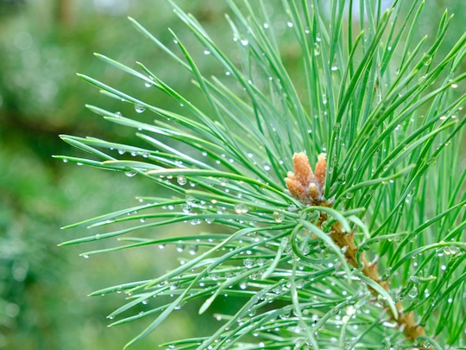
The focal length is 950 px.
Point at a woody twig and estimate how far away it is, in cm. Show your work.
Position in the image: (343, 239)
Opposite edges: (294, 155), (425, 348)
Size in pixels = sqrt((425 - 294)^2 + (348 - 155)^2) = 233 px
Physical size: about 6.4 cm
Distance from the camera = focal length * physical size / size in pixels = 950 * 6.4 / 233 = 26.1 cm
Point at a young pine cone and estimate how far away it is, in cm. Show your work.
Position in the image: (307, 179)
Opposite edges: (305, 153), (309, 204)
Size in pixels = sqrt((309 - 305)^2 + (204 - 153)^2) = 51 px
Physical size: about 1.4 cm
Distance from the camera = focal length * physical size / size in pixels = 950 * 1.4 / 51 = 26.1 cm
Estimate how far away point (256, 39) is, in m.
0.276
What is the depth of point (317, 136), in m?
0.278
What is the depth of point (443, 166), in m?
0.291
